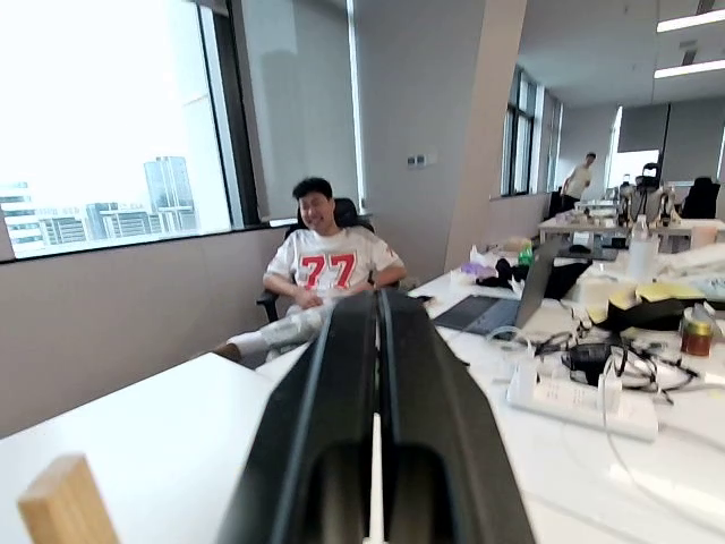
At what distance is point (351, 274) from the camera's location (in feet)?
5.343

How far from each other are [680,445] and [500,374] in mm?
297

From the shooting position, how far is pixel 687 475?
44.9cm

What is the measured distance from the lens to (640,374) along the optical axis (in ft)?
2.265

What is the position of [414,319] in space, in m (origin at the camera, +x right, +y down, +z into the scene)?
(0.010, 0.007, 0.080)

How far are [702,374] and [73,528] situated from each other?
38.11 inches

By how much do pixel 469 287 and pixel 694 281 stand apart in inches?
28.82

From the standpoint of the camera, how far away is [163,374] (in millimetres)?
790

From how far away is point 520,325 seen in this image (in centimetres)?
93.1

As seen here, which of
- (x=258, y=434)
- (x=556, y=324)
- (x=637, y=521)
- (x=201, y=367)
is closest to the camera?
(x=258, y=434)

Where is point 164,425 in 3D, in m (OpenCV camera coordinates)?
(-0.363, 0.245, 0.610)

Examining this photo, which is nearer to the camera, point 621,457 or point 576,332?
point 621,457

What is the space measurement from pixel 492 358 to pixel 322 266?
3.304ft

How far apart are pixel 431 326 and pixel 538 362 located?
2.587 feet

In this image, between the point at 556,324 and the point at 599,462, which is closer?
the point at 599,462

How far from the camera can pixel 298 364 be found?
72 mm

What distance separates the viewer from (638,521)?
1.281 feet

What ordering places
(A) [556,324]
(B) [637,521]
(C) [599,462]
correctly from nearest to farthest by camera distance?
(B) [637,521] < (C) [599,462] < (A) [556,324]

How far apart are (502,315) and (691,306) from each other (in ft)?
1.590

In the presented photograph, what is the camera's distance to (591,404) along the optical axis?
0.577 m

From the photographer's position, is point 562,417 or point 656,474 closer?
point 656,474

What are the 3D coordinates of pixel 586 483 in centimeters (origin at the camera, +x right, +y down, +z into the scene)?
(28.3, 25.7, 44.9)

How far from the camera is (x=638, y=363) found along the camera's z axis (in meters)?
0.738
